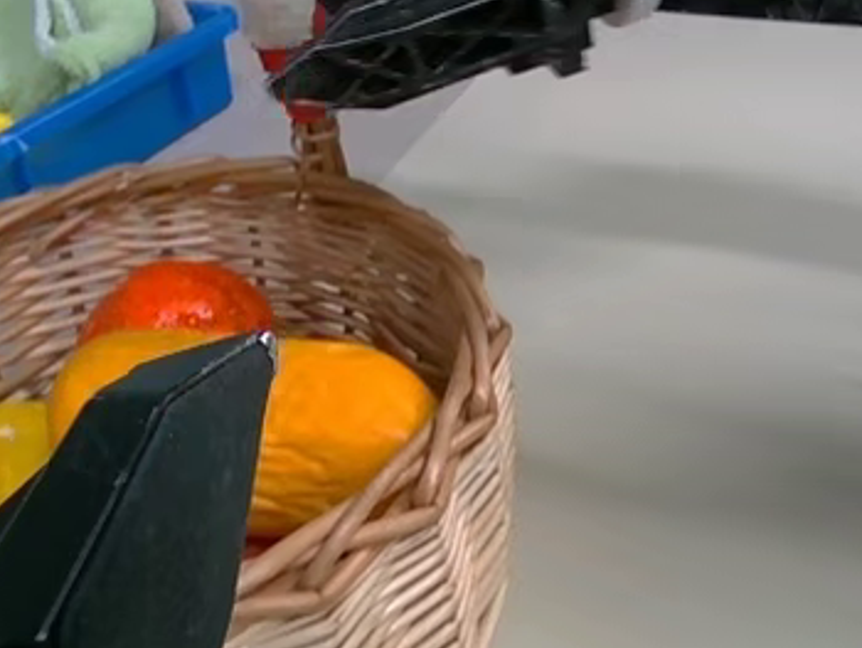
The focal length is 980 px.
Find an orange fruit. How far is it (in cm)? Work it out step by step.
Location: (173, 291)
Edges: (102, 301), (262, 293)
Size in the image = √((262 - 102)² + (301 - 293)²) = 160 px
True size ≈ 5.0 cm
Depth = focal length · true size / size in the image = 980 · 5.0 / 160 = 30.6 cm
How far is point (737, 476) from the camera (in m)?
0.34
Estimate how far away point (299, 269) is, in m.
0.34
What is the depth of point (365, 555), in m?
0.21
